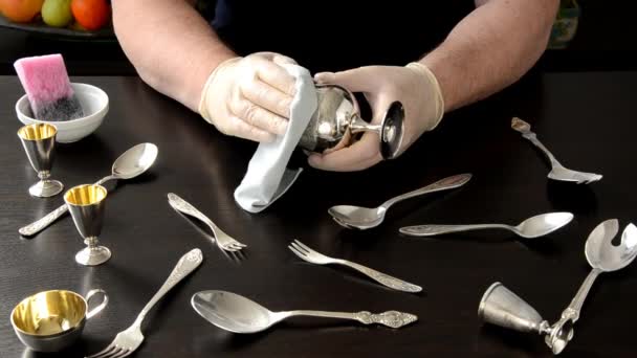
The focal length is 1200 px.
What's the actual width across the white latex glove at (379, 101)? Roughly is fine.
0.1 m
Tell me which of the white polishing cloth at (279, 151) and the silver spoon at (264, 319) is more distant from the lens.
The white polishing cloth
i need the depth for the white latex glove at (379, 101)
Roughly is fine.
1.5 m
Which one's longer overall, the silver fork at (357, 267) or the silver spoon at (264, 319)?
The silver spoon
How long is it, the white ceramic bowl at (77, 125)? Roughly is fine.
0.1 m
